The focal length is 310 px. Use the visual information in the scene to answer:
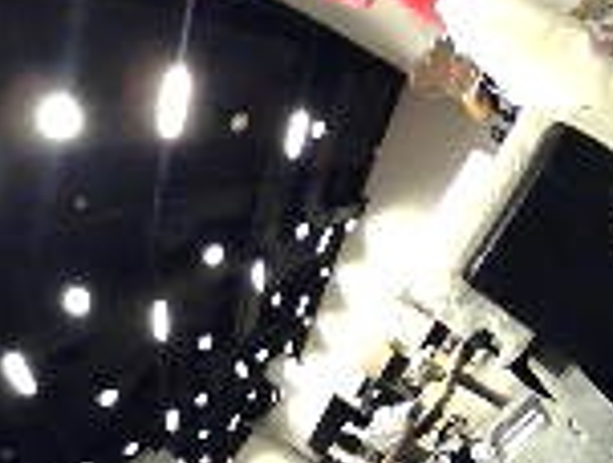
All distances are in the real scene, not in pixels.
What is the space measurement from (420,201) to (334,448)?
497.8cm

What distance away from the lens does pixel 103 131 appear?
8.599 feet

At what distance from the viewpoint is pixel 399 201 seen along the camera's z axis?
5.89m

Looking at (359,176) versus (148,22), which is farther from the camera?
(359,176)

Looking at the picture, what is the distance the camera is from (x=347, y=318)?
6.59 meters

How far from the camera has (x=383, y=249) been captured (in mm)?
6095

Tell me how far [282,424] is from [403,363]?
4017 mm

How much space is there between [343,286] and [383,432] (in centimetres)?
533.9

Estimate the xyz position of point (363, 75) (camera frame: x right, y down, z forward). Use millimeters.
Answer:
(901, -2758, 4984)

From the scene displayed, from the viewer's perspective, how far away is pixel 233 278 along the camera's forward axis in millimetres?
5038

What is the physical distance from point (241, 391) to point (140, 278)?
161.67 inches

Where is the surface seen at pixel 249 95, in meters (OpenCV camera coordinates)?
(-0.773, -1.711, 3.771)

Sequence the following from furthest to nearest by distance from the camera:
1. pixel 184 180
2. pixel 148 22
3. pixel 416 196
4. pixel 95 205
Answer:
1. pixel 416 196
2. pixel 184 180
3. pixel 95 205
4. pixel 148 22

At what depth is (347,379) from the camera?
6.42 meters

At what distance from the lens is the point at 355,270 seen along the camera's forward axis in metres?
6.58

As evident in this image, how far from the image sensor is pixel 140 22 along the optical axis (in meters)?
2.34

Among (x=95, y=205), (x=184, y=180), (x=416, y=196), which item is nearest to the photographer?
(x=95, y=205)

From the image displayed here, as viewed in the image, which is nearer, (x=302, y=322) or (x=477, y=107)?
(x=477, y=107)

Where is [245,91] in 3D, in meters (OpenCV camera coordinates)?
(-0.811, -1.727, 3.685)

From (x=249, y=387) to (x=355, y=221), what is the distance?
4.47 meters

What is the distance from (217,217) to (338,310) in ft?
12.21

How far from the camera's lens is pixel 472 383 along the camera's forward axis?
1831mm

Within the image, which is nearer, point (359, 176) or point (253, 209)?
point (253, 209)
